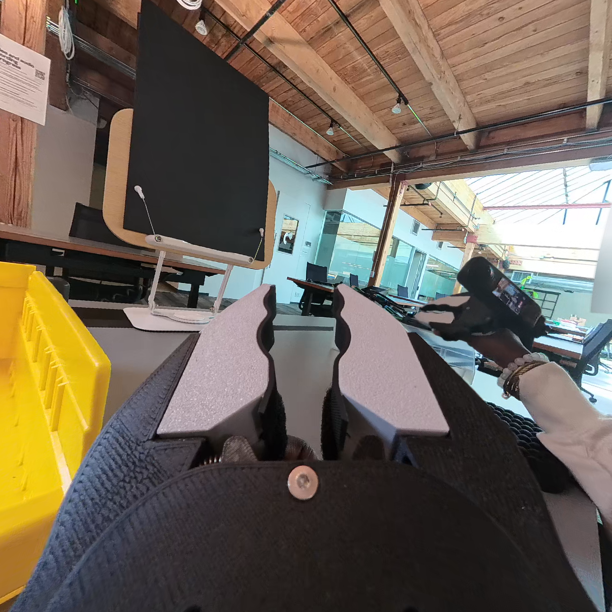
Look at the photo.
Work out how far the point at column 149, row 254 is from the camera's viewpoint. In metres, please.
1.63
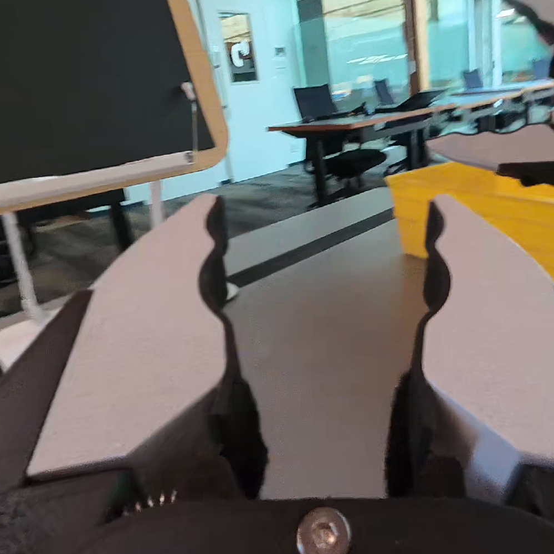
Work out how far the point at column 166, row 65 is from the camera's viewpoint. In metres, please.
0.50
